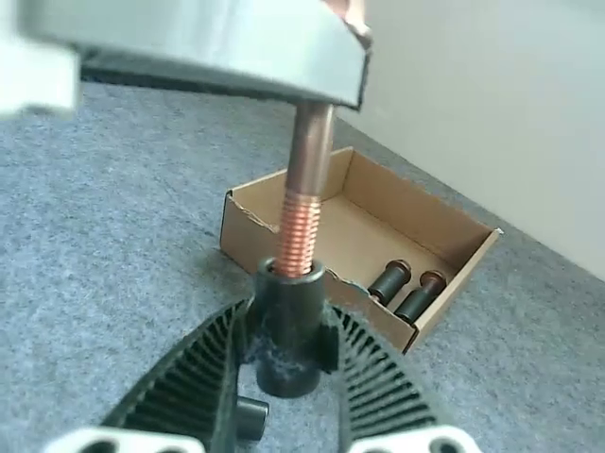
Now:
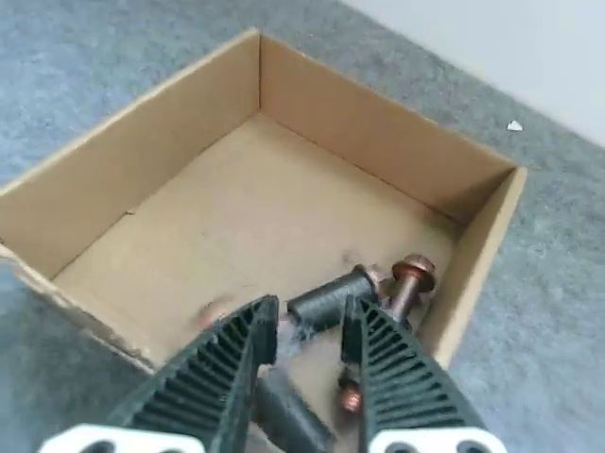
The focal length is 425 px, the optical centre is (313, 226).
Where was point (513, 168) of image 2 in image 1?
[490, 232]
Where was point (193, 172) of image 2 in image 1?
hidden
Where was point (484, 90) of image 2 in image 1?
[479, 209]
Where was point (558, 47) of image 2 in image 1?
[525, 187]
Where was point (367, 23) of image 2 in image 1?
[405, 163]
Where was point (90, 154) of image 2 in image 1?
[274, 182]
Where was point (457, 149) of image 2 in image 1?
[460, 219]
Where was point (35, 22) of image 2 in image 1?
[210, 129]
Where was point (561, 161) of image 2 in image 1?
[529, 254]
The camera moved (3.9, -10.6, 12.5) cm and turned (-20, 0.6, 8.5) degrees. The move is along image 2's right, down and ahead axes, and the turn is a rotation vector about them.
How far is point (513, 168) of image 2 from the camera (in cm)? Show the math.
Match in image 1: (490, 232)
Lens distortion: small
Corrected for the turn = (490, 232) rotated by (20, -0.6, -8.5) degrees = (484, 50)
Disparity in y = 50 - 168 = -118 px
Pixels from centre = 50 - 226 = -176 px
Depth = (focal length * move down - pixels from centre * move ahead) / disparity = (425 * (-10.6) - (-176) * 12.5) / (-118) = (-4505 - (-2200)) / (-118) = -2305 / (-118) = 19.5 cm
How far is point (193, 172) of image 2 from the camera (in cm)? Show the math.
Match in image 1: hidden, so can't triangulate
Depth: about 21.9 cm
